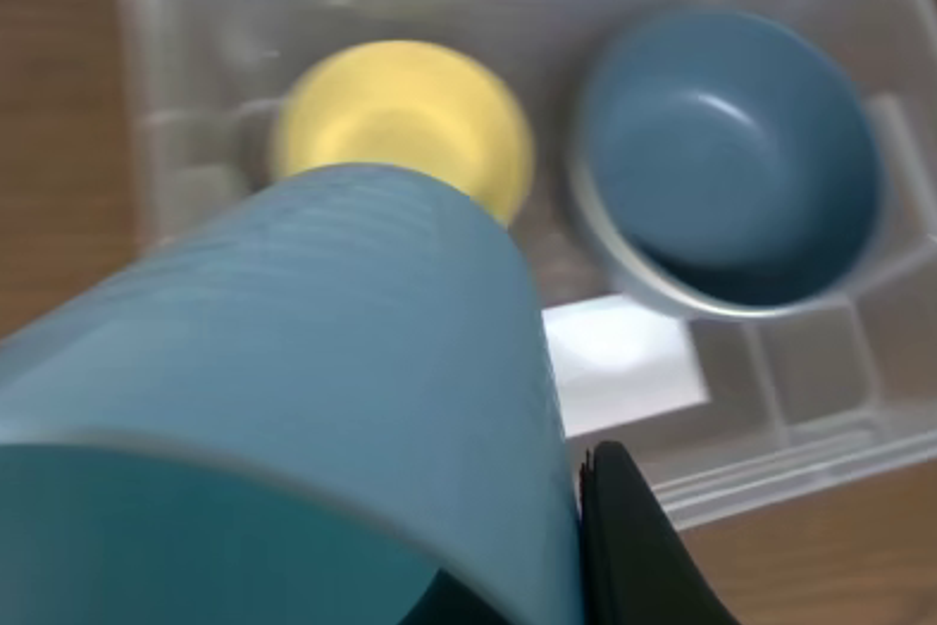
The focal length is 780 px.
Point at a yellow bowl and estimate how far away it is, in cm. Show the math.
Pixel: (399, 106)
Edge pixels: (290, 97), (533, 146)
Size in pixels = sqrt((533 - 290)^2 + (146 - 97)^2) = 248 px
Physical size ≈ 12.3 cm
Distance from the camera = focal length * physical size / size in pixels = 780 * 12.3 / 248 = 38.7 cm
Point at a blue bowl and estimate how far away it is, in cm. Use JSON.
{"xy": [723, 172], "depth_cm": 45.7}
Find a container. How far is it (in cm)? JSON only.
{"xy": [225, 1], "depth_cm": 34.9}
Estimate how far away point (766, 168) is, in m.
0.455
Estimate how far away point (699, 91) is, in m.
0.462
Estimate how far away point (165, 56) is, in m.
0.304
